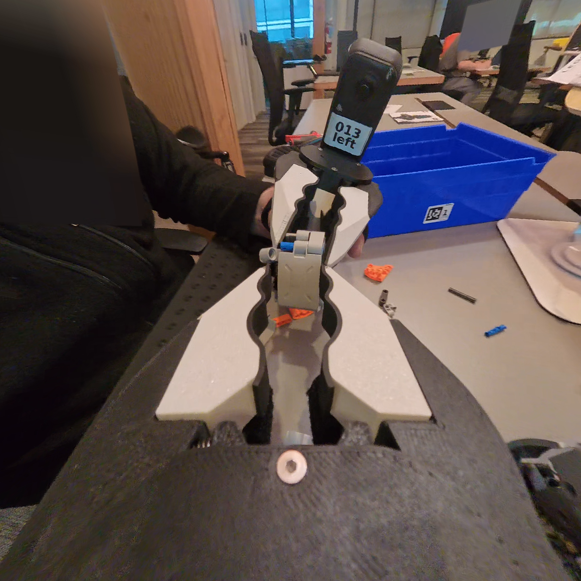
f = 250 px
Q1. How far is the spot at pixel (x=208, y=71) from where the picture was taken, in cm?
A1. 58.8 centimeters

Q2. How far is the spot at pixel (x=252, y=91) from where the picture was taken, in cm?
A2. 471.6 centimeters

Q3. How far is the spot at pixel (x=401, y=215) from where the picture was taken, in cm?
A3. 38.0 centimeters

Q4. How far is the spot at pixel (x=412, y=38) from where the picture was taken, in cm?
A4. 496.2 centimeters

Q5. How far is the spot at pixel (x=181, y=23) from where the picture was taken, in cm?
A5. 50.7 centimeters

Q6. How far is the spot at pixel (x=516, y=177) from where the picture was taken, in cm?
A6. 35.7 centimeters

